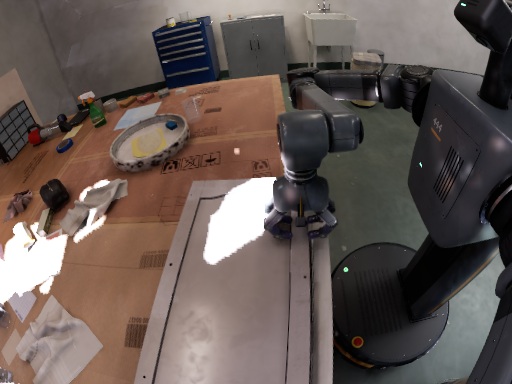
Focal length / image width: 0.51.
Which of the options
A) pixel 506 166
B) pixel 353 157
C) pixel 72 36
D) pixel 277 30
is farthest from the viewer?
pixel 72 36

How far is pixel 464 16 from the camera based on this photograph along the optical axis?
22.9 centimetres

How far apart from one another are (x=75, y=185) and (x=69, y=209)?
173 mm

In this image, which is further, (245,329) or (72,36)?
(72,36)

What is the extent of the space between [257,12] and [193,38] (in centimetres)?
93.6

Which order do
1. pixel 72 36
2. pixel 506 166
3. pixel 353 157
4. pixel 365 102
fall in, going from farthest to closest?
pixel 72 36, pixel 365 102, pixel 353 157, pixel 506 166

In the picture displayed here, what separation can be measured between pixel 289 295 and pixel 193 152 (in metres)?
0.667

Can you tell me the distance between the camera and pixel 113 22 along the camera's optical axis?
2.803 m

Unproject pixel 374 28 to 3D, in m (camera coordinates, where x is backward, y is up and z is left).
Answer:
(-2.891, 2.304, -1.670)

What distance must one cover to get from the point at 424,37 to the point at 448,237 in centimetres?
405.6

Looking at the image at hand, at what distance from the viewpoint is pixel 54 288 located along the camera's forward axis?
59.0 centimetres

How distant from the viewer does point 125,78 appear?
3480mm

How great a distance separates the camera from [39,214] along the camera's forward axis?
32.90 inches

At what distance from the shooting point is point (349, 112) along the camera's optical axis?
15.30 inches

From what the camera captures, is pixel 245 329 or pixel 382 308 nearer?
pixel 245 329

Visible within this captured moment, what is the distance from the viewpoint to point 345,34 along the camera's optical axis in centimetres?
252.6

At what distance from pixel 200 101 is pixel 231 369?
1231mm

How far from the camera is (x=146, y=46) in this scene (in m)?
3.140

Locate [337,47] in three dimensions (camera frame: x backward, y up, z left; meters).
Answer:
(-3.164, 2.047, -1.154)

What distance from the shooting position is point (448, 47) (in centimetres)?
287.3

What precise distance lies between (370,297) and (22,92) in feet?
9.263

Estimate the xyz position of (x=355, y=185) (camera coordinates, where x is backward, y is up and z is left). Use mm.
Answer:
(-1766, 47, -712)
